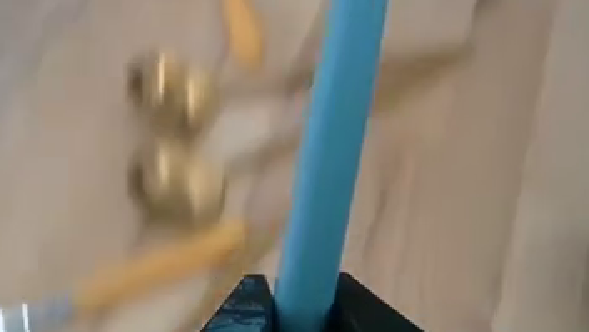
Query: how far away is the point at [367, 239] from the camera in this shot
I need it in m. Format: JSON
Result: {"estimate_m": 0.286}
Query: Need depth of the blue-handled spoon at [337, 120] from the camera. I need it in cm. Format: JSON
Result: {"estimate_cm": 8.0}
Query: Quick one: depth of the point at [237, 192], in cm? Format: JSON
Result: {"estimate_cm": 29.7}
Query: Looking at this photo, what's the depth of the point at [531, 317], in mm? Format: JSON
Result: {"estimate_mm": 269}
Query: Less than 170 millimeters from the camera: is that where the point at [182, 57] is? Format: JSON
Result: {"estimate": false}
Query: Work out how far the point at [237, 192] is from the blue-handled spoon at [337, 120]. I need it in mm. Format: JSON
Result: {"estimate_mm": 221}
